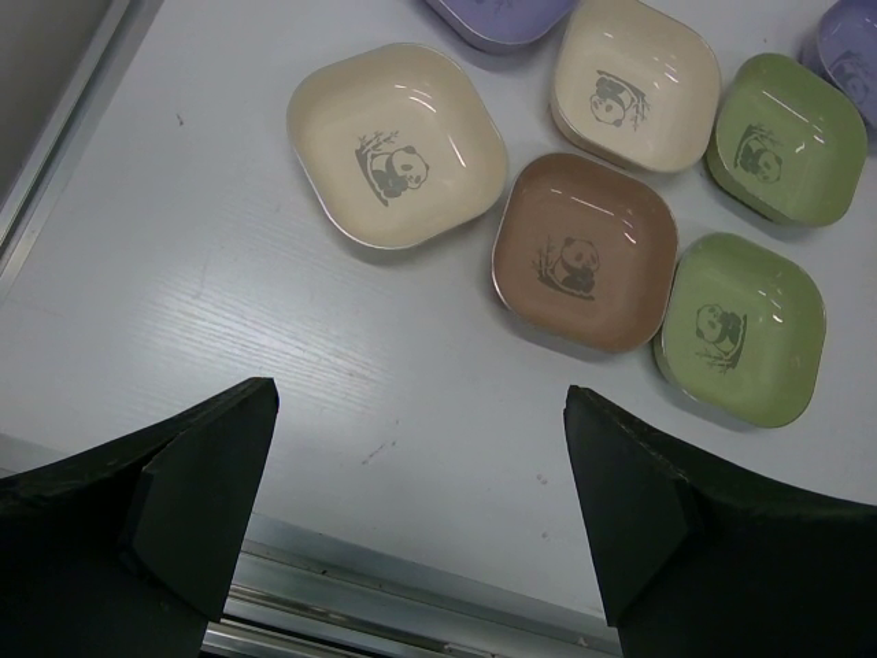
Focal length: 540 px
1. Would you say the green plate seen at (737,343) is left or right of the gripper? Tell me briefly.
Hmm, right.
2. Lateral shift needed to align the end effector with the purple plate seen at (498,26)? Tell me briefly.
Estimate: 2.0 inches to the right.
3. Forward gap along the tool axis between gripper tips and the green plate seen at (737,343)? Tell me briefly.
8.1 inches.
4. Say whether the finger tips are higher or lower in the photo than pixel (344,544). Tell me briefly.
In the photo, the finger tips appear higher than pixel (344,544).
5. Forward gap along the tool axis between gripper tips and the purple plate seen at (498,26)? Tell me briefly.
Something like 15.6 inches.
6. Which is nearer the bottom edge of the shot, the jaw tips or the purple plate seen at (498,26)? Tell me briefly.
The jaw tips are closer to the bottom edge than the purple plate seen at (498,26).
